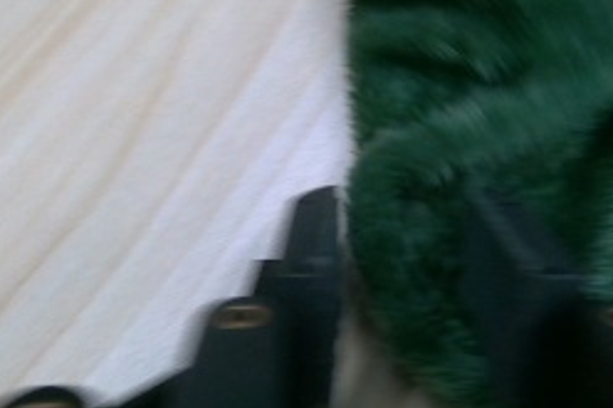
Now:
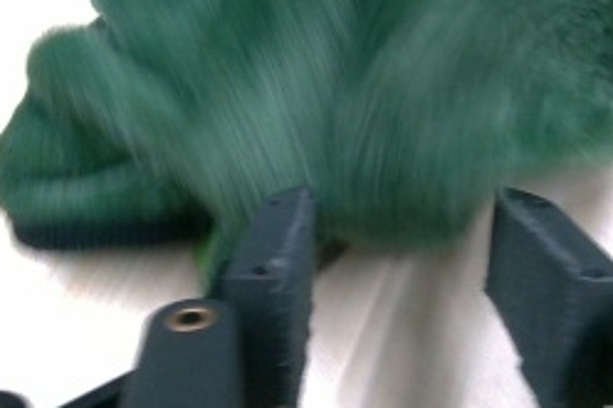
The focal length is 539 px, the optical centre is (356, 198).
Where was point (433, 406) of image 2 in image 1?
out of view
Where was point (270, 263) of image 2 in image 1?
on the gripper
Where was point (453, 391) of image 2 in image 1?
out of view
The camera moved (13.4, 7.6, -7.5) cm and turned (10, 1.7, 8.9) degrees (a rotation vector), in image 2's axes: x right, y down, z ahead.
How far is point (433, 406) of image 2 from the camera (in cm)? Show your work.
Match in image 1: out of view, so can't triangulate
Depth ≈ 12.1 cm
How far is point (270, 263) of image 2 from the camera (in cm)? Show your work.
Match in image 1: it moves with the camera, so can't triangulate
Depth ≈ 7.5 cm
